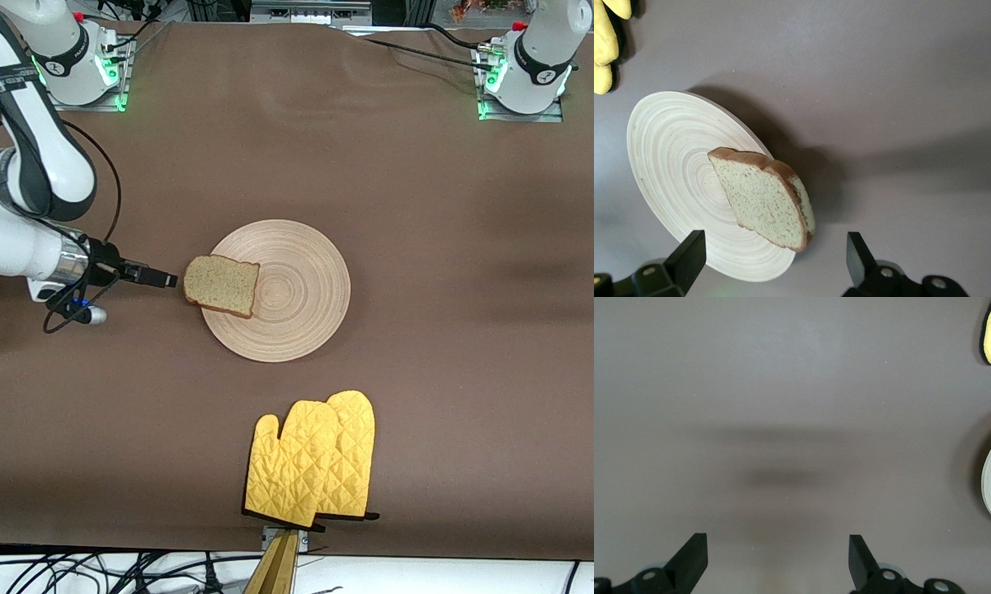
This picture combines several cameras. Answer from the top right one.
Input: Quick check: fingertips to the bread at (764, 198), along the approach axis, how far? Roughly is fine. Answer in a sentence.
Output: Ignoring sideways offset, the bread at (764, 198) is ahead of the fingertips along the tool axis by 88 mm.
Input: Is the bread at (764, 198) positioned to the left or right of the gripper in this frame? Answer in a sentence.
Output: To bring the tool in line with the bread at (764, 198), nudge it left.
